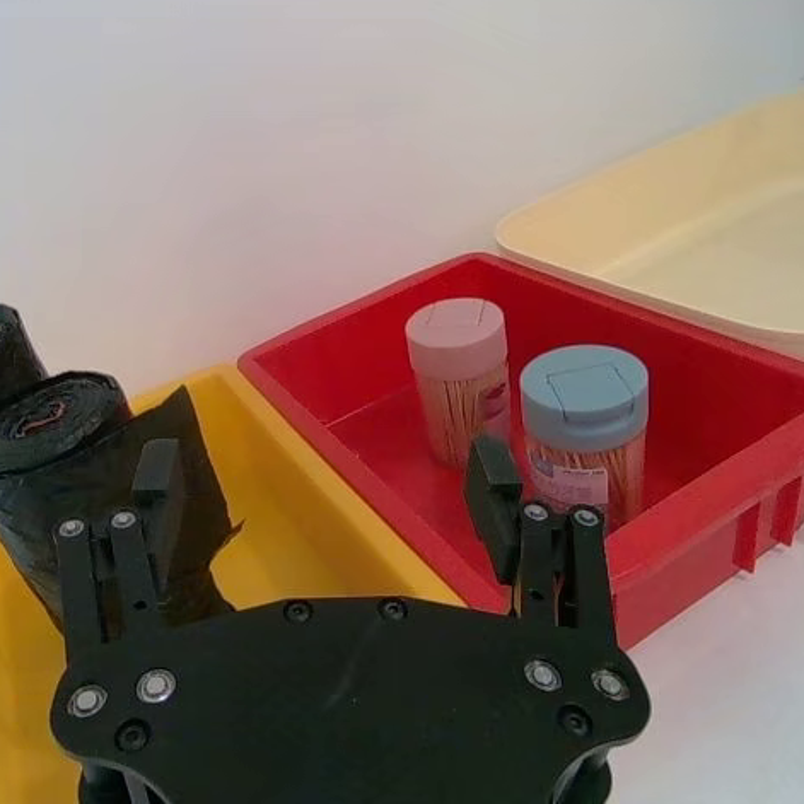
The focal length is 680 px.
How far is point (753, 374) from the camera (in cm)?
27.9
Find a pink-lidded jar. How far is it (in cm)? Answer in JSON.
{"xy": [458, 343], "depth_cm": 32.6}
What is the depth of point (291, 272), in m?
0.473
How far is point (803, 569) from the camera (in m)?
0.274
